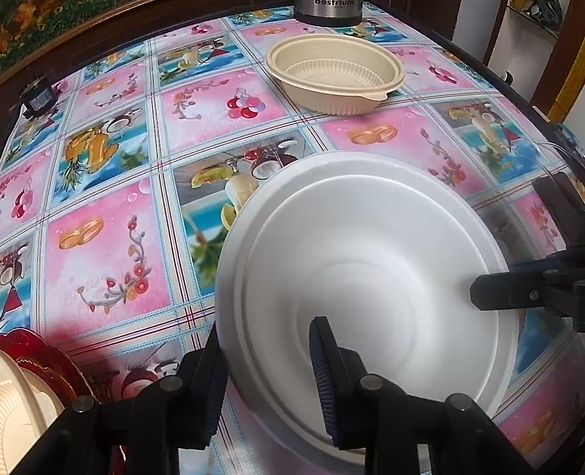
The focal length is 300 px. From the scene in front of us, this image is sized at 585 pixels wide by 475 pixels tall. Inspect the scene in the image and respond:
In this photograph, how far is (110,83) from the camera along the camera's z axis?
1.189ft

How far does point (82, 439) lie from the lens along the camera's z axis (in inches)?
1.88

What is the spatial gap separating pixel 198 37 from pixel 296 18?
0.18m

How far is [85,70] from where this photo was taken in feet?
1.31

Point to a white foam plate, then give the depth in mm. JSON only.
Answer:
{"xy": [370, 279], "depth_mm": 173}

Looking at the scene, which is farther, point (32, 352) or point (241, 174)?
point (241, 174)

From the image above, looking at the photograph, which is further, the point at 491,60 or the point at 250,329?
the point at 491,60

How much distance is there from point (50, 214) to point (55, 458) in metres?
0.28

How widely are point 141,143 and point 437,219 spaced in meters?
0.28

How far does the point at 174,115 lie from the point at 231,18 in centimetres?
32.0

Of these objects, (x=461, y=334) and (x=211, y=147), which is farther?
(x=211, y=147)

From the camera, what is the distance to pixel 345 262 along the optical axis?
173mm

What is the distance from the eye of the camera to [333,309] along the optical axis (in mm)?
164

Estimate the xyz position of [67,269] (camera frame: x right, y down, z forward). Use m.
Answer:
(-0.194, 0.026, 0.206)

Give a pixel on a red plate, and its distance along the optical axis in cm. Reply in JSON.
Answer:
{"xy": [28, 348], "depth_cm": 13.4}

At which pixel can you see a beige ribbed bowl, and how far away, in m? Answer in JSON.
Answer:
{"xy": [333, 74], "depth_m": 0.325}

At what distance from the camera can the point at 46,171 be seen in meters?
0.27

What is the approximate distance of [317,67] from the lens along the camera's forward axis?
12.78 inches

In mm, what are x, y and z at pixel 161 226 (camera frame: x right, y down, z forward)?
(-105, -10, 225)

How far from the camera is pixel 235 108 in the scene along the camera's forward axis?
0.971 feet

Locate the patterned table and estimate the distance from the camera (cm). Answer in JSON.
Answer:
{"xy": [101, 259], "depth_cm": 21.0}
